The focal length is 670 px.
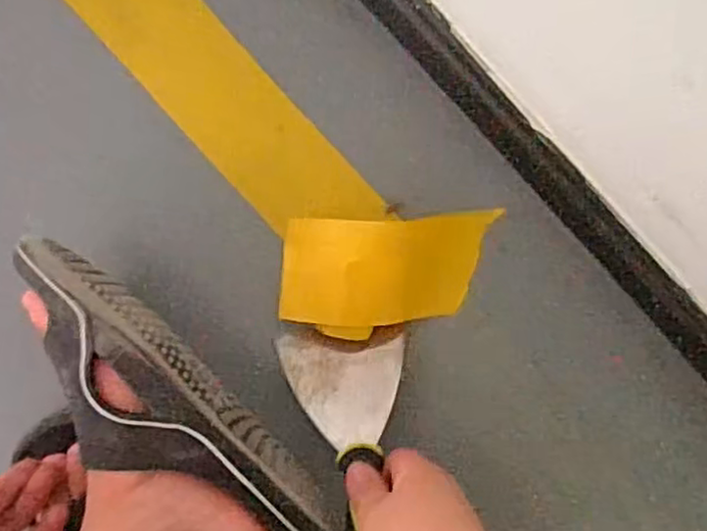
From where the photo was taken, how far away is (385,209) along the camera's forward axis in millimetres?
504

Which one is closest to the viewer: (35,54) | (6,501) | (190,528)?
(190,528)

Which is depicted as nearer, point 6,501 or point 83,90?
point 6,501

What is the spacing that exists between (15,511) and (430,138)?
390 mm

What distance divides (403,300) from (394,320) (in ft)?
0.06

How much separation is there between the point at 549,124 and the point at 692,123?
0.08 metres

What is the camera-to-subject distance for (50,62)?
56.8cm

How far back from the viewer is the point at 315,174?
0.50m

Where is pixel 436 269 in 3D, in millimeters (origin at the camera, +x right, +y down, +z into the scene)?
(62, 3, 502)

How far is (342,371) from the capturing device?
488 millimetres

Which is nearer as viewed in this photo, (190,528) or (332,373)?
(190,528)

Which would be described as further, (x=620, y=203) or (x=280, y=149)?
(x=280, y=149)

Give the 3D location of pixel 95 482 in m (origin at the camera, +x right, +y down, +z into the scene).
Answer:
(-0.158, 0.133, 0.411)

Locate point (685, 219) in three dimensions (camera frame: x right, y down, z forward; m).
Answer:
(0.207, -0.028, 0.419)

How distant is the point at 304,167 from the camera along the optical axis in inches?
19.50

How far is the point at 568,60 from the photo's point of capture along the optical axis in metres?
0.41

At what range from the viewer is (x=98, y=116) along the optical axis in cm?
60.7

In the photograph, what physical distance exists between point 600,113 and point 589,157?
0.03 metres

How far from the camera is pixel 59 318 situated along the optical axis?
1.284 feet

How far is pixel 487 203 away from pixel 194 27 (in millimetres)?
249

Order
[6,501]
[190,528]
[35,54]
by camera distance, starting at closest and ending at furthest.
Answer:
[190,528] → [6,501] → [35,54]

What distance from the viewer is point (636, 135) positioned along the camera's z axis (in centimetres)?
41.5

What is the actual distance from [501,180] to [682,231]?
0.13m
